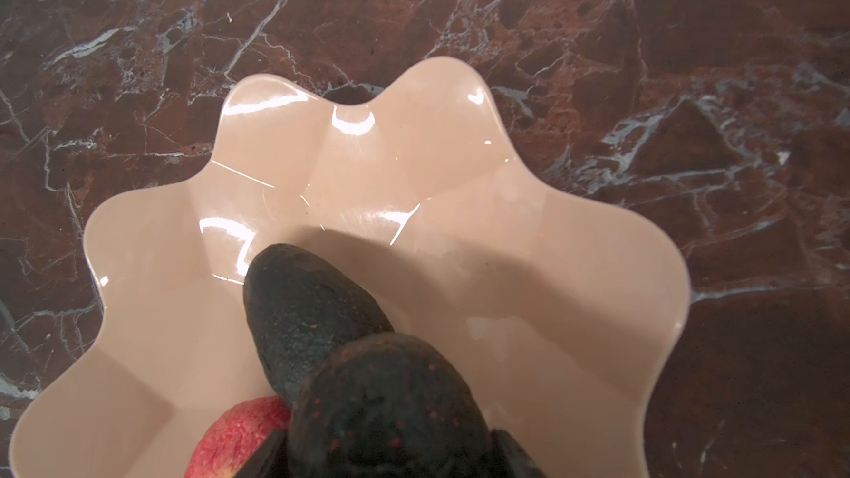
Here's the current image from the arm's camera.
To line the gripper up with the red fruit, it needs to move 0.055 meters to the left.
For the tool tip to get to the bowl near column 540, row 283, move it 0.063 meters to the right, 0.023 meters up and 0.046 meters forward.
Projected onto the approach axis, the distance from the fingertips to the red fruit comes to 0.020 meters.
